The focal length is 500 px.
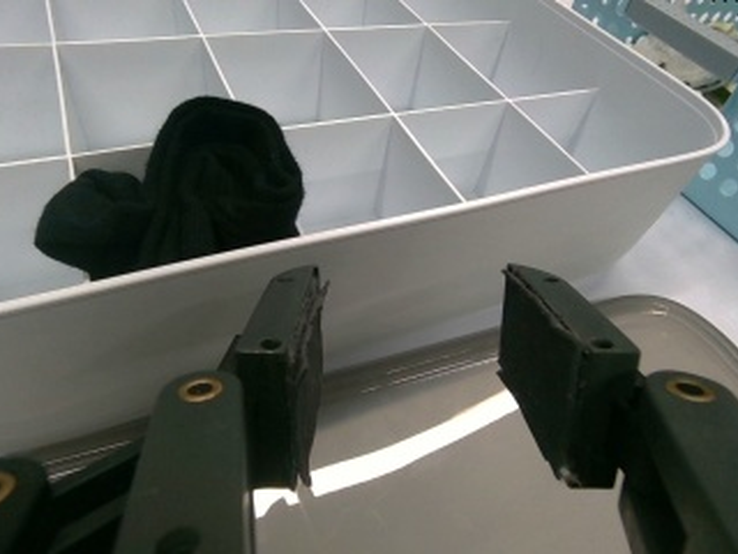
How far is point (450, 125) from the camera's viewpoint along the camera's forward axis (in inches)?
9.00

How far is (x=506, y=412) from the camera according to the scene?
18.9 centimetres

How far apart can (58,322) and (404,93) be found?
0.803 ft

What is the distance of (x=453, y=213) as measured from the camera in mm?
142

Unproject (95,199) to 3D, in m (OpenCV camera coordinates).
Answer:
(-0.076, -0.022, 0.138)

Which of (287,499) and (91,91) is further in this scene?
(91,91)

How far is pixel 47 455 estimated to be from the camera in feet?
0.498

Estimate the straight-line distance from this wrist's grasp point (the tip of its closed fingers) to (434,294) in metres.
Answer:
0.071

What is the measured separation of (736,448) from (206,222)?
0.127 m

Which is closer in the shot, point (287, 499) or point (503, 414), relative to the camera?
point (287, 499)

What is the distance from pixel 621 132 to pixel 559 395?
216 mm

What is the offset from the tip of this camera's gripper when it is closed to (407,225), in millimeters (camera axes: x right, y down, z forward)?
(2, -16, 25)

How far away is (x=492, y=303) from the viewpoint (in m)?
0.214

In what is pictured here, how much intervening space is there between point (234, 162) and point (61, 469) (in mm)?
110

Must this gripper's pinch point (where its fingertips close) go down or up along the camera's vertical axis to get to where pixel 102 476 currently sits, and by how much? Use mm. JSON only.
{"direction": "down", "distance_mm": 24}

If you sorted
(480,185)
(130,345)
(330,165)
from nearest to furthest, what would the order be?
(130,345) < (330,165) < (480,185)

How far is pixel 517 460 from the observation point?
177 millimetres

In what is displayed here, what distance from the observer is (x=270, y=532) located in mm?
150

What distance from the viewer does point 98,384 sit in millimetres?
137

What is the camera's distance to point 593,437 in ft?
0.249

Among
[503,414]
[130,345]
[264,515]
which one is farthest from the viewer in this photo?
[503,414]

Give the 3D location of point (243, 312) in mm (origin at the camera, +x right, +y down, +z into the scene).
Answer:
(-35, 10, 137)

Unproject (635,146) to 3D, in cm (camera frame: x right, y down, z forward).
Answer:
(13.0, -6.3, 24.4)

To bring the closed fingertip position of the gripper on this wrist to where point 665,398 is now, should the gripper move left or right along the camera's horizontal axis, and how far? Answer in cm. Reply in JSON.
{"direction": "right", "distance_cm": 3.1}

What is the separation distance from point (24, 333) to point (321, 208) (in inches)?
5.56

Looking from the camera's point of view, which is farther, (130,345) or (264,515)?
(264,515)
